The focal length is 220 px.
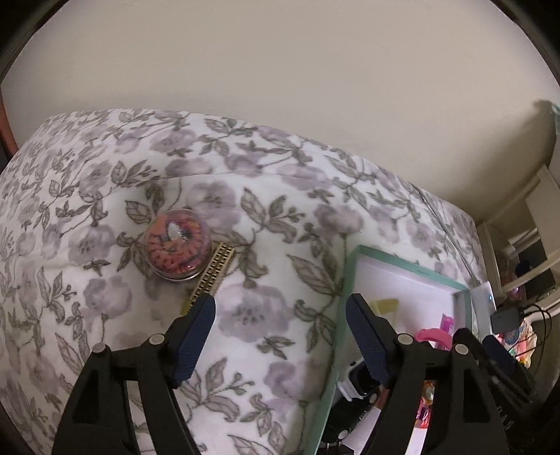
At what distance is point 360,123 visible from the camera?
31.2 cm

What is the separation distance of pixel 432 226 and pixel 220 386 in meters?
0.400

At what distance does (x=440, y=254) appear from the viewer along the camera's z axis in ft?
0.945

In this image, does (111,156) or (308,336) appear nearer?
(308,336)

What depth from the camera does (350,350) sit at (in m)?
0.191

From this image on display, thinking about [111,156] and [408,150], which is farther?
[408,150]

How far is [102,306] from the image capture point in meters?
0.160

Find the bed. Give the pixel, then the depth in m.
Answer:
(245, 217), 0.242 m

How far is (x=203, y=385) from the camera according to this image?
6.06 inches

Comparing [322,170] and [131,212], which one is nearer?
[131,212]

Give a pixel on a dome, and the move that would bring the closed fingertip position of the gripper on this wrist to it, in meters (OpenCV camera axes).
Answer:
(179,243), offset (-0.094, -0.032, 0.058)

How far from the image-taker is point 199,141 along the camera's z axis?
28.8cm

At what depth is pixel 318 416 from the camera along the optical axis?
148mm

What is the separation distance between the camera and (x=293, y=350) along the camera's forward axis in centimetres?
18.7

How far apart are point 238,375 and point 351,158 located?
0.355 metres

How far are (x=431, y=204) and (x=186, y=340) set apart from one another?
447 millimetres

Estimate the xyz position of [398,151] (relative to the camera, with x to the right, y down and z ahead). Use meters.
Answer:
(0.226, -0.169, 0.336)

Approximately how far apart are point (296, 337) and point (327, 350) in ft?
0.117

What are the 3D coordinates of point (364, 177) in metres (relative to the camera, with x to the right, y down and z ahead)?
(0.140, -0.104, 0.323)
